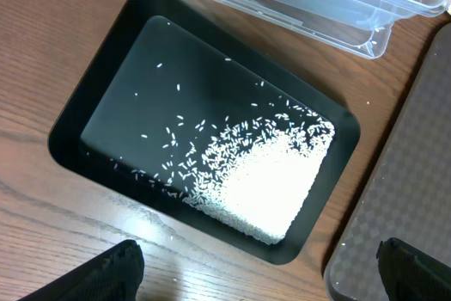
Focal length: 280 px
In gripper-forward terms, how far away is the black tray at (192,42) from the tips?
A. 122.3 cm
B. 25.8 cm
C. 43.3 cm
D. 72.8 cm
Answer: B
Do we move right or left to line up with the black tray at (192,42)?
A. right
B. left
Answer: B
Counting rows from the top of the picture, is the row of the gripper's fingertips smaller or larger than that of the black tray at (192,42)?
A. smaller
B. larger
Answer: B
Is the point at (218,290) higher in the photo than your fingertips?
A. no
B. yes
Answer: A
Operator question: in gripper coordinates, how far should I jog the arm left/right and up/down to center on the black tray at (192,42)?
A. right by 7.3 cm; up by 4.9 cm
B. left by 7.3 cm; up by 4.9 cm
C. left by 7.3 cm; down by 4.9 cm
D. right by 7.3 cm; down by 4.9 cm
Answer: B
